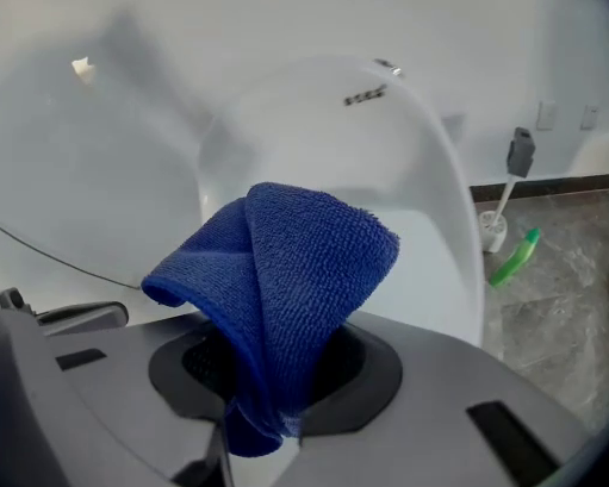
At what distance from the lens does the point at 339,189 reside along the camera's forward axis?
26.3cm

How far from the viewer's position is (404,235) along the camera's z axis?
7.58 inches

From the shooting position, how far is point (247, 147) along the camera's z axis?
0.24m

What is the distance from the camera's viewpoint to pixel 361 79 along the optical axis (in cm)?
14.5

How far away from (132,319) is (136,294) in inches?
3.75

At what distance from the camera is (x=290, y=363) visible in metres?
0.08

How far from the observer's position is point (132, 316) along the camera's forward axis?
443 millimetres

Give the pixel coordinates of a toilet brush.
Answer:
(498, 212)

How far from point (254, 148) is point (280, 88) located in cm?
9.7

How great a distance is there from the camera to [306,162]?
24.3cm

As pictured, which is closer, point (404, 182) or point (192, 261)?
point (192, 261)

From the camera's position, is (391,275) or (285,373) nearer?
(285,373)

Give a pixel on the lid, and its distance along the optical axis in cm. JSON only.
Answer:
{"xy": [422, 270], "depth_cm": 17.3}

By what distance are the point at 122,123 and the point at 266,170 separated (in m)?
0.51

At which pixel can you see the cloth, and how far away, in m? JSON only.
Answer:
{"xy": [290, 261], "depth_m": 0.081}

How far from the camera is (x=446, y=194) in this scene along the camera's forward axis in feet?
0.55

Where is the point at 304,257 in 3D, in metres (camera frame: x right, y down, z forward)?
(0.000, 0.006, 0.079)

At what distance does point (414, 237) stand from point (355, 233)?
154 millimetres

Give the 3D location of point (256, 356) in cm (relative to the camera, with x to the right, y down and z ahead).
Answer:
(-2.1, 5.3, 7.7)

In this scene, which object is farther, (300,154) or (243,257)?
(300,154)
